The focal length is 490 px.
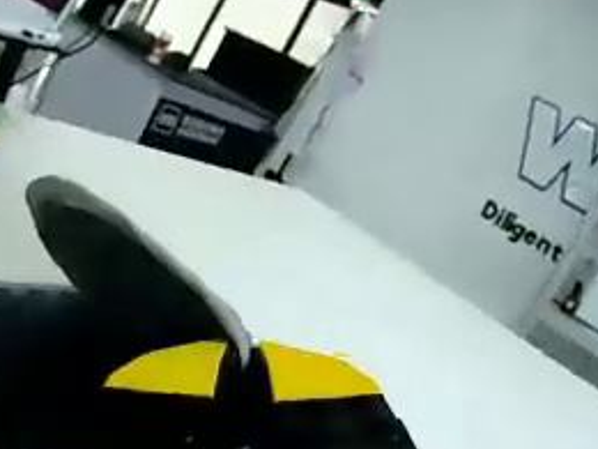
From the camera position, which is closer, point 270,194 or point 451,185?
point 270,194

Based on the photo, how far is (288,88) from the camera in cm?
380.3

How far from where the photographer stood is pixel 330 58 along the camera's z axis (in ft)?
8.793

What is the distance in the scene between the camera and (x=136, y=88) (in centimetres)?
225.4

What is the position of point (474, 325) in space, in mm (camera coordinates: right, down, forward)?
(330, 200, 867)

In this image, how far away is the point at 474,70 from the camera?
2630 millimetres

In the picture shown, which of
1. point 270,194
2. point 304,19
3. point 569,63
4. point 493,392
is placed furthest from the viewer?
point 304,19

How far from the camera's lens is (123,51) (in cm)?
226.3

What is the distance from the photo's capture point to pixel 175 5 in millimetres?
4866

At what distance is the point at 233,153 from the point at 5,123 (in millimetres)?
2304

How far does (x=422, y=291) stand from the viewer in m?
0.904

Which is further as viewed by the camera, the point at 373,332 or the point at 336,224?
the point at 336,224

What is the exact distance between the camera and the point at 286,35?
409.3 centimetres

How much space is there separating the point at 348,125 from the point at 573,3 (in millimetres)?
1606

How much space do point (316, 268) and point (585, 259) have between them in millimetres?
2038

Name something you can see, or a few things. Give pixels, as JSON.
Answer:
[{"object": "tabletop", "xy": [387, 286]}]

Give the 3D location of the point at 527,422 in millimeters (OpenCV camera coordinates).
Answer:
(295, 266, 543)

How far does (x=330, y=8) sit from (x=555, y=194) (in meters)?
2.524
